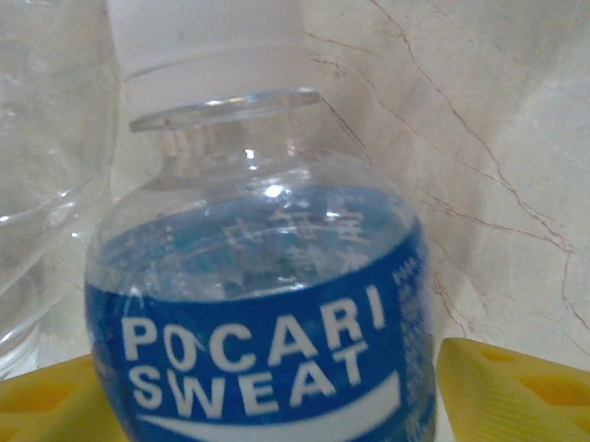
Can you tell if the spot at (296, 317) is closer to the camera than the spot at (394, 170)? Yes
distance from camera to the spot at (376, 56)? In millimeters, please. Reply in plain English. From where the picture was taken, the spot at (376, 56) is about 88mm away.
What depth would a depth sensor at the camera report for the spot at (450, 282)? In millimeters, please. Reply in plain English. Seen from the camera, the spot at (450, 282) lies at a depth of 107mm.
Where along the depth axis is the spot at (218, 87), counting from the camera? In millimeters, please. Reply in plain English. The spot at (218, 87) appears at a camera distance of 86mm.
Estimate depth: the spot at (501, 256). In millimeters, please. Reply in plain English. From the lens, the spot at (501, 256) is about 104mm away.
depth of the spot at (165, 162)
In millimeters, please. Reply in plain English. The spot at (165, 162) is at a depth of 97mm.
